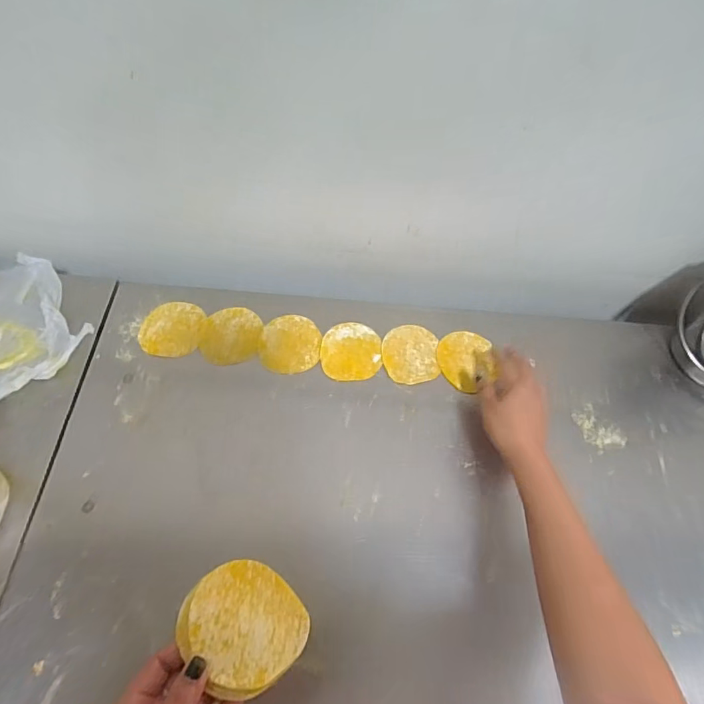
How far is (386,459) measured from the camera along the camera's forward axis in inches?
21.45

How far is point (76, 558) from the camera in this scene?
469mm

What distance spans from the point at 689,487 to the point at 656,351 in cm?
17.5

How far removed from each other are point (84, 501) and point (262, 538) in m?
0.19

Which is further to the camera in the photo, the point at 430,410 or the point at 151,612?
the point at 430,410

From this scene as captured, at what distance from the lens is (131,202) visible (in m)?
0.70

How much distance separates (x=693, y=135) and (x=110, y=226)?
2.853ft

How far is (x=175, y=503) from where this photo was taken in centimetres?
50.8

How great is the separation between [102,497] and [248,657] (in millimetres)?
256

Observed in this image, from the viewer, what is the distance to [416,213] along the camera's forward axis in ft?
2.82

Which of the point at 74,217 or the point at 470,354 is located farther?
the point at 74,217

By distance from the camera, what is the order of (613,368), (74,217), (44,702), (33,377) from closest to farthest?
(44,702), (33,377), (613,368), (74,217)

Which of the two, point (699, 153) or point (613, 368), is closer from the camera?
point (613, 368)

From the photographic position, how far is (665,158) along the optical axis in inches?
29.24

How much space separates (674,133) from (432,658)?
790 millimetres

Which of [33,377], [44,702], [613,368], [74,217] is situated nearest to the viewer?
[44,702]

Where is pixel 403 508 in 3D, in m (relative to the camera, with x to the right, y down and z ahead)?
(0.056, 0.169, 0.521)

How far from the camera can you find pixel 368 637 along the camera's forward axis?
464mm

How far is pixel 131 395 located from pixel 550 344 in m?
0.52

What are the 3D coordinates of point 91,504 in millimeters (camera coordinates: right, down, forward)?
(-268, 157, 496)

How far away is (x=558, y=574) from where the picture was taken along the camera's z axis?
0.37 m

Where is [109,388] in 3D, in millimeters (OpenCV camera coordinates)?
(-282, 43, 560)

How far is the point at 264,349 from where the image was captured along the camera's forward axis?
60.1 cm
